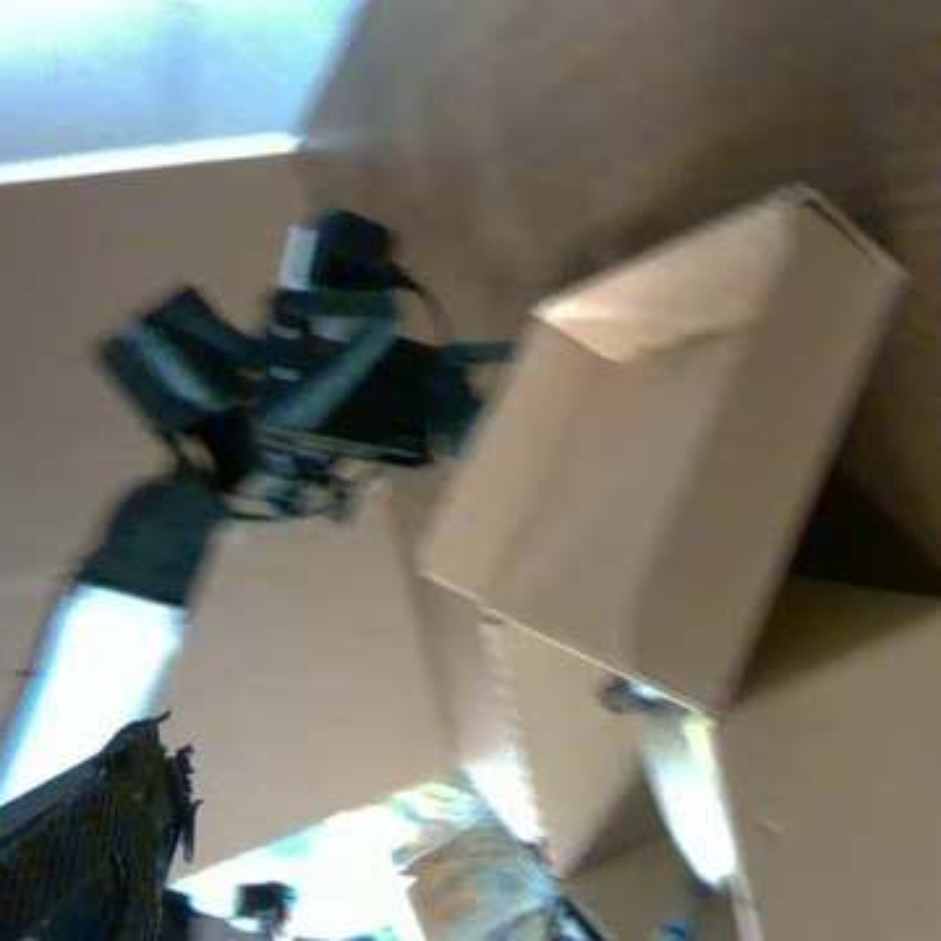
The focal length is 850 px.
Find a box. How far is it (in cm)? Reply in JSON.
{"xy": [633, 492], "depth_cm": 31.4}
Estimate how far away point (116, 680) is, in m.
0.456
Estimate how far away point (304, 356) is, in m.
0.391
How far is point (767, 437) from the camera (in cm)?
22.3
